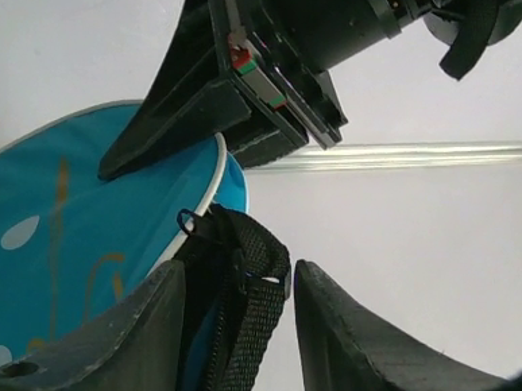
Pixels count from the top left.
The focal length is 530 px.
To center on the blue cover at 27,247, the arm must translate left.
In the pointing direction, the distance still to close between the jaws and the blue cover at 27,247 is 2.2 in.
